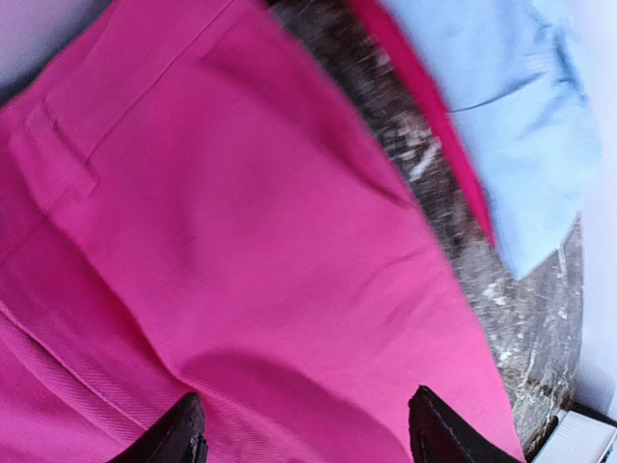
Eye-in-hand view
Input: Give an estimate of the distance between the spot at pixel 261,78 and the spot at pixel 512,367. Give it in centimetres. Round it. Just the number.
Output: 42
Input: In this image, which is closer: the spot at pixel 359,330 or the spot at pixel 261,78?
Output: spot at pixel 261,78
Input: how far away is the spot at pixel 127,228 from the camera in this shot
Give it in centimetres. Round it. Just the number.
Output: 13
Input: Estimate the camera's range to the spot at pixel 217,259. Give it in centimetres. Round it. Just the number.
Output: 15
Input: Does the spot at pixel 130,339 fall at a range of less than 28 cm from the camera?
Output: Yes
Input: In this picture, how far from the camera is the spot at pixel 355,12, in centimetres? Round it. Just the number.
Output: 16
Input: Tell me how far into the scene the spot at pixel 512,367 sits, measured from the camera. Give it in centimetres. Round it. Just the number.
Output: 33
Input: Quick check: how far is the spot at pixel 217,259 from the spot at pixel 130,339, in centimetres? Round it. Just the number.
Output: 6
